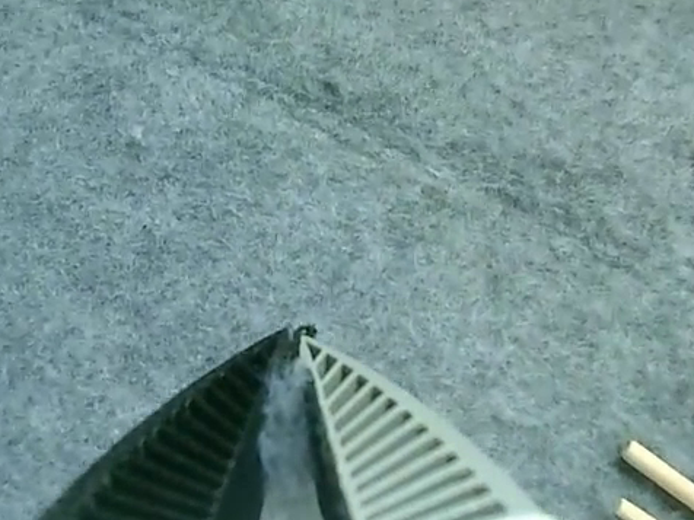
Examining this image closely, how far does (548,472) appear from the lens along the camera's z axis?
17.5cm

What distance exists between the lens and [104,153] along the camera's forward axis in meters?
0.194

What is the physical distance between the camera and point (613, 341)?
18.2 centimetres

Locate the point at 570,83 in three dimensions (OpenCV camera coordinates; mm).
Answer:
(65, -52, 196)

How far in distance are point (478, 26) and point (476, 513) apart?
15.6 cm

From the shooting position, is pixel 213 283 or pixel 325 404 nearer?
pixel 325 404

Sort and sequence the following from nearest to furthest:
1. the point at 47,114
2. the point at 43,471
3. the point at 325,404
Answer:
the point at 325,404 < the point at 43,471 < the point at 47,114

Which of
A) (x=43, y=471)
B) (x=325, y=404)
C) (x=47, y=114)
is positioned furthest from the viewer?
(x=47, y=114)

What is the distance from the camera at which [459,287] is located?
18.4 centimetres

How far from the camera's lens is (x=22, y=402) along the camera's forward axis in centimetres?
17.9

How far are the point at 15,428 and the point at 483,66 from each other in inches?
6.65

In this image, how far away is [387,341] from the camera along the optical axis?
181 millimetres

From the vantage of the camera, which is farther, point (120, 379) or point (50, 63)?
point (50, 63)

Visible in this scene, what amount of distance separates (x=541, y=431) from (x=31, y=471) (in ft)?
0.449

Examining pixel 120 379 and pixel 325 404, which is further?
pixel 120 379

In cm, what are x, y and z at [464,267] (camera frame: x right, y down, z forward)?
(3.3, 0.2, 18.6)

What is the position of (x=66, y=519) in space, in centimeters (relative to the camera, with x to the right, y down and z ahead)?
(-3.5, 3.2, 8.1)

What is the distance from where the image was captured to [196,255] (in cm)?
18.8

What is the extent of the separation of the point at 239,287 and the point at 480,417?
74mm

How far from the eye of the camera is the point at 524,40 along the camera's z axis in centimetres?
20.0

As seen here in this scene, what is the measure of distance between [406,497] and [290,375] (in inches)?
1.75

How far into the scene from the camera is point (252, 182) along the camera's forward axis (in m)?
0.192

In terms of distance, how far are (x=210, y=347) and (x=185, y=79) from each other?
8.2 cm
